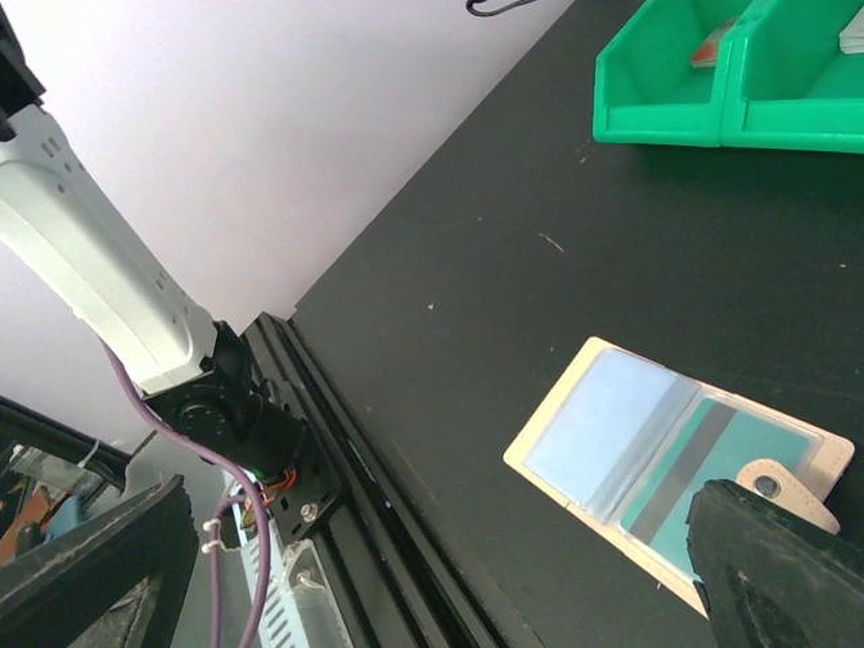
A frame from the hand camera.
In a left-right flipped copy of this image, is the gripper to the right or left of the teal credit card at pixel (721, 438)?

Right.

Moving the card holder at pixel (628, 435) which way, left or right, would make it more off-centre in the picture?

Right.

